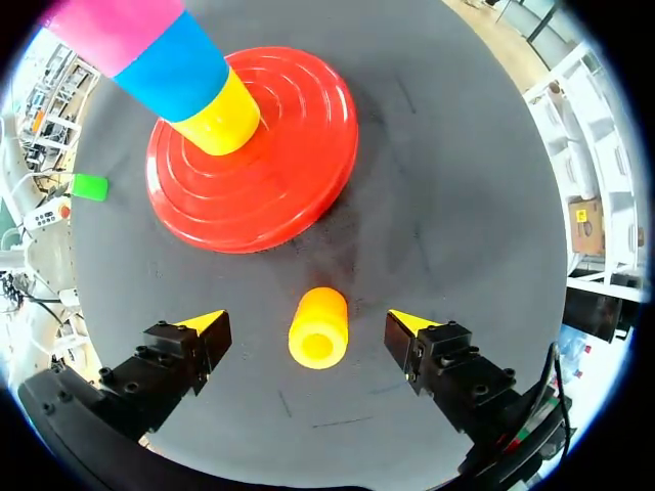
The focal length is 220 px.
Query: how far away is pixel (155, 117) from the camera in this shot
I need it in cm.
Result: approximately 15.8 centimeters
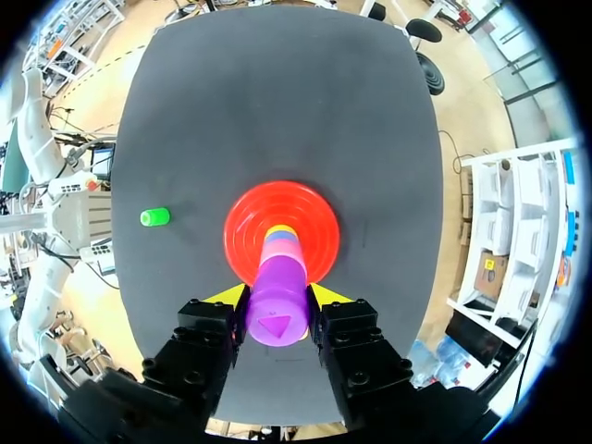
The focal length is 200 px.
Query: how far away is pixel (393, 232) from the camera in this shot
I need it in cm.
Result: approximately 29.2 centimeters
